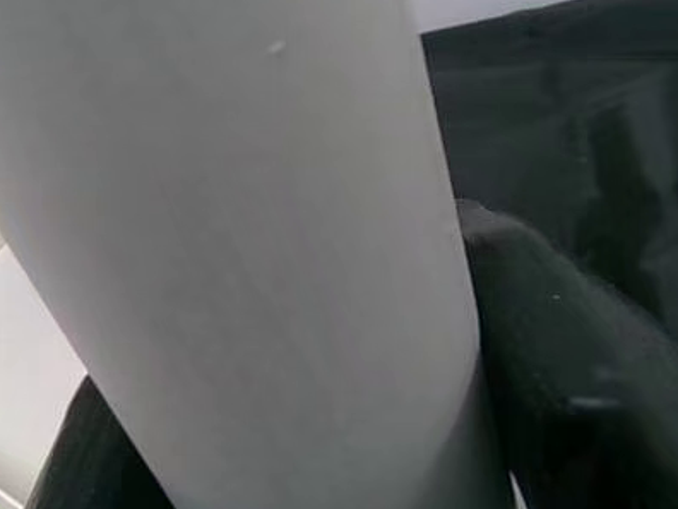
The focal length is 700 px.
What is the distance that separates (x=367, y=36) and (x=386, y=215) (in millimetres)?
14

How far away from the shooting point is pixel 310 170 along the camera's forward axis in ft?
0.173

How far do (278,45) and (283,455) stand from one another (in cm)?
3.3

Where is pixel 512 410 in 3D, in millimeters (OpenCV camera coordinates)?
(15, 13, 62)

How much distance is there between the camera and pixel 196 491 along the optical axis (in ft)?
0.200

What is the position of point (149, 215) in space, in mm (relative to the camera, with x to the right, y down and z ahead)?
(-14, -3, 52)

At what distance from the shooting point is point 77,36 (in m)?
0.052

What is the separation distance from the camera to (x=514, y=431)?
0.063m

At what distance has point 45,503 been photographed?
59 millimetres

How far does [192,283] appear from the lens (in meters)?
0.052

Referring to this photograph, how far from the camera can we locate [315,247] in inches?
2.08

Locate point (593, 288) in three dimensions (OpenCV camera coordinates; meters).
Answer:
(0.023, 0.003, 0.066)

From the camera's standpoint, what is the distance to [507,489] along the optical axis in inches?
2.88

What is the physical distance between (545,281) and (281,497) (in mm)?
31

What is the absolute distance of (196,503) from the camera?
62mm
